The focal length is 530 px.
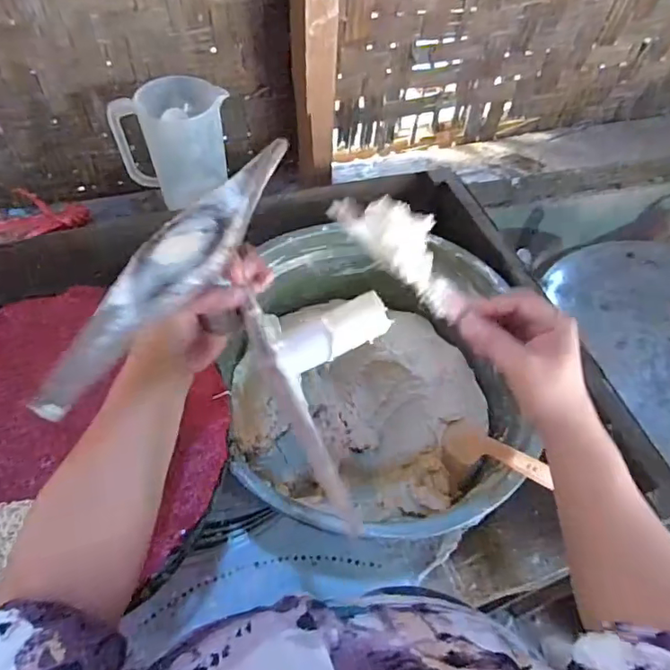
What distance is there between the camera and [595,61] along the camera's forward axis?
3.091 ft

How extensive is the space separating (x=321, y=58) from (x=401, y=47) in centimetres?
20.0

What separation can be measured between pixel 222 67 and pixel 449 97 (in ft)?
1.311

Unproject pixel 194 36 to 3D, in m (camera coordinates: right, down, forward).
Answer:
(-0.184, -0.390, 0.689)

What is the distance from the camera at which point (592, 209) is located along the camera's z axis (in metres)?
1.052

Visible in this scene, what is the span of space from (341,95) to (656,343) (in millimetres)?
598

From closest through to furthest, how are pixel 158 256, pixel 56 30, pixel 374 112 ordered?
pixel 158 256
pixel 56 30
pixel 374 112

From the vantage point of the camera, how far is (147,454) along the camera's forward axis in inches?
15.39

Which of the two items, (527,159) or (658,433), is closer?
(658,433)

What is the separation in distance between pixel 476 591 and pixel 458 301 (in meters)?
0.407

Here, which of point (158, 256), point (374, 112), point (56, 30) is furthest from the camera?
point (374, 112)

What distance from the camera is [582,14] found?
854 millimetres

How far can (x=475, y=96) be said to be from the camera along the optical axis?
3.052ft

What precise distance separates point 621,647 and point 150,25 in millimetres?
776

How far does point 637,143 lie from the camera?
99.2cm

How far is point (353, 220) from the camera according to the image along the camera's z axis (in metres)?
0.339

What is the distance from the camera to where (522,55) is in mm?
891

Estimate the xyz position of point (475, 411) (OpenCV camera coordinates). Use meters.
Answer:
(0.181, 0.099, 0.680)

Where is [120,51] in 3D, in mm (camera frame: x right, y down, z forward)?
(-276, -365, 679)

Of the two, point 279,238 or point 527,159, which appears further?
point 527,159

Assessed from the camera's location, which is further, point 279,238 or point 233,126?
point 233,126

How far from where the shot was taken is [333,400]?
2.381 ft

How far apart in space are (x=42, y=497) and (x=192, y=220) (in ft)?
0.709
